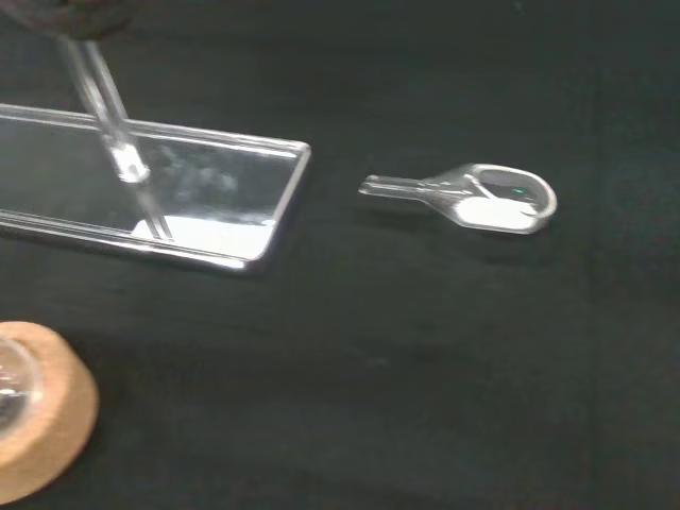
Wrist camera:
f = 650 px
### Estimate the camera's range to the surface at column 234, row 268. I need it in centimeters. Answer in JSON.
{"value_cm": 36}

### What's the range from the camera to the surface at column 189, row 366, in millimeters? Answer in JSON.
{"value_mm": 323}

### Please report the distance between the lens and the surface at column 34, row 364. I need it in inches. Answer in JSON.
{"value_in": 12}

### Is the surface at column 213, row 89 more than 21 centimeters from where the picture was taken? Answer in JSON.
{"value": true}

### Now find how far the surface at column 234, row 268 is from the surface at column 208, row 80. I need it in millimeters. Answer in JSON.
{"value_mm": 178}

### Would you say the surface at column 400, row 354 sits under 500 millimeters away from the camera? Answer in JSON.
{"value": true}

